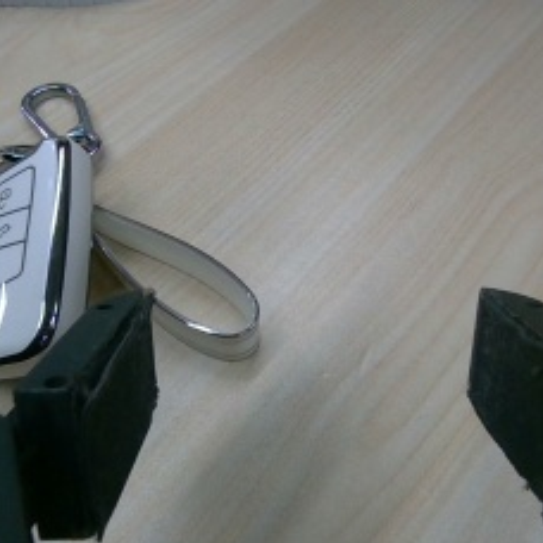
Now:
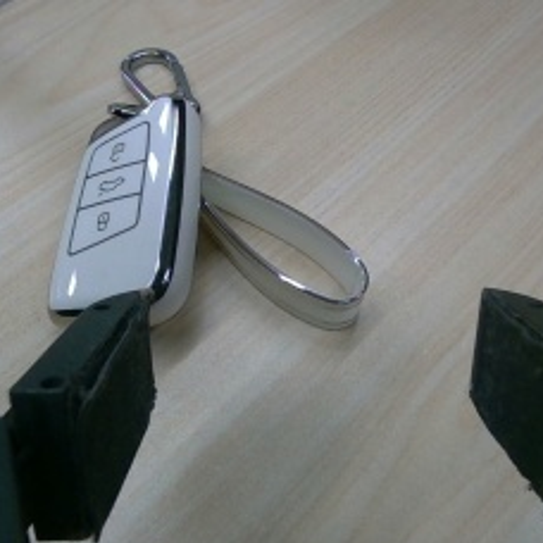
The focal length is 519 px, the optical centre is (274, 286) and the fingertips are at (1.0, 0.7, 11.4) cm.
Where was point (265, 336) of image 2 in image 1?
[167, 372]
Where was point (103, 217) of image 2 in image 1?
out of view
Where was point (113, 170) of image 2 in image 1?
out of view
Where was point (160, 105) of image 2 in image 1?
[47, 148]
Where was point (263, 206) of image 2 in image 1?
[158, 242]
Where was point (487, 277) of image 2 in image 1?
[387, 296]
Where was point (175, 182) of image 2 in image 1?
[59, 227]
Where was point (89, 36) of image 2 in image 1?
out of view
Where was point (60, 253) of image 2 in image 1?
out of view
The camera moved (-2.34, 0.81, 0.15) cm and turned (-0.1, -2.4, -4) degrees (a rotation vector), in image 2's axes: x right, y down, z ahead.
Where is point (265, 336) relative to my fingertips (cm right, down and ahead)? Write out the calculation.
In image 1: (167, 372)
Lens distortion: small
Corrected for the turn = (167, 372) rotated by (0.1, 2.4, 4) degrees = (184, 364)
Shift in x = 184 - 265 = -81 px
Pixels from centre = 184 - 274 = -90 px
Depth = (focal length * move right - pixels from centre * move ahead) / shift = (519 * (-2.34) - (-90) * 0.15) / (-81) = (-1214.46 - (-13.5)) / (-81) = -1200.96 / (-81) = 14.8 cm
Right of the camera = (x - centre x) * depth / focal length = (265 - 274) * 14.8 / 519 = -0.3 cm
Down from the camera = (y - centre y) * depth / focal length = (336 - 286) * 14.8 / 519 = 1.4 cm
From the fingertips = (right, down, depth) - fingertips = (-0.3, 1.4, 14.8) - (1.0, 0.7, 11.4) = (-1.3, 0.7, 3.4) cm
Would closing now pinch that exact spot? no
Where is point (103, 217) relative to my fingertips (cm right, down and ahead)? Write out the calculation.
In image 1: out of view, so can't triangulate
Depth by eye: about 14.0 cm
Right of the camera = (x - centre x) * depth / focal length = (103 - 274) * 14.0 / 519 = -4.6 cm
Down from the camera = (y - centre y) * depth / focal length = (217 - 286) * 14.0 / 519 = -1.9 cm
From the fingertips = (right, down, depth) - fingertips = (-4.6, -1.9, 14.0) - (1.0, 0.7, 11.4) = (-5.6, -2.6, 2.6) cm
Would closing now pinch that exact spot? no
